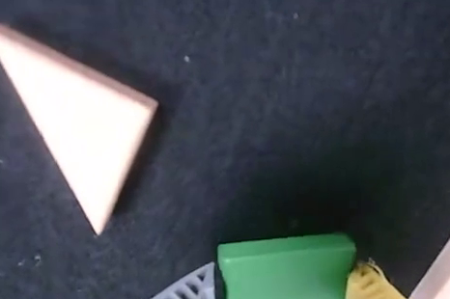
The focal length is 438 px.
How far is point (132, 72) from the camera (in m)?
0.096
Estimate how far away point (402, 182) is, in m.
0.109
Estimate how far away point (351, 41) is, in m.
0.094
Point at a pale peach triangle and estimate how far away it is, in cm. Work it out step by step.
Location: (78, 121)
Edges: (39, 131), (123, 84)
Apparent span = √((123 − 39)² + (131 − 84)²) = 96 px
Real span ≈ 2.1 cm
Distance from the camera = focal length × real span ÷ apparent span = 438 × 2.1 ÷ 96 = 9.6 cm
